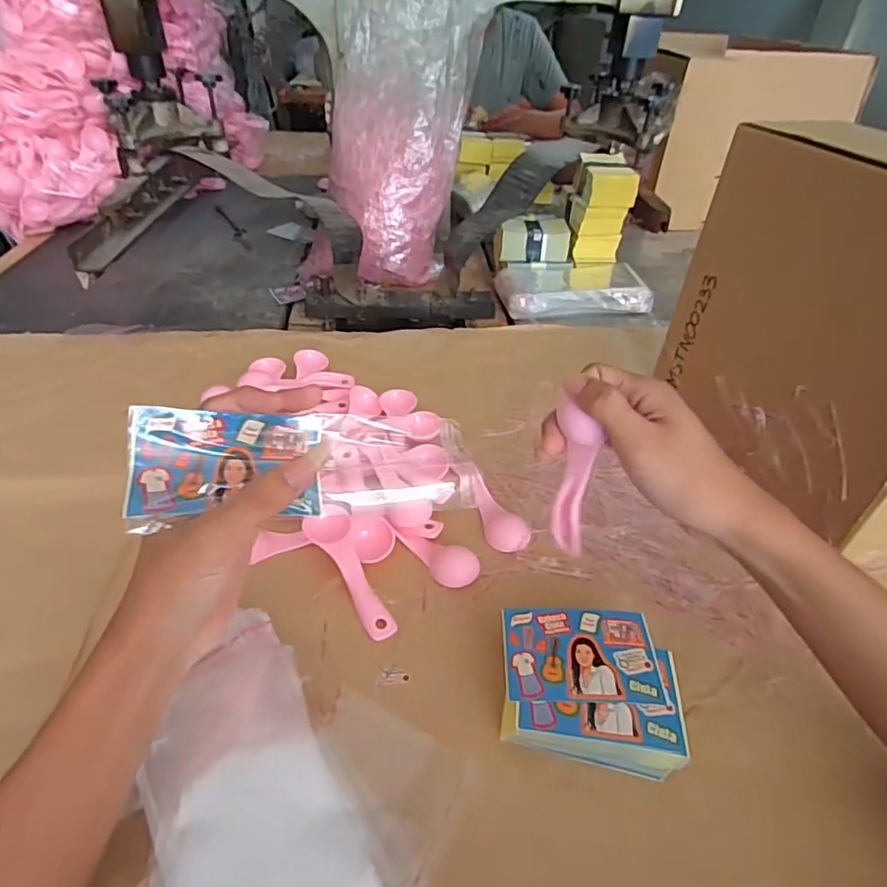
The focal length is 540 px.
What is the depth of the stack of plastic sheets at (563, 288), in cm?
73.5
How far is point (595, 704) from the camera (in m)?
0.311
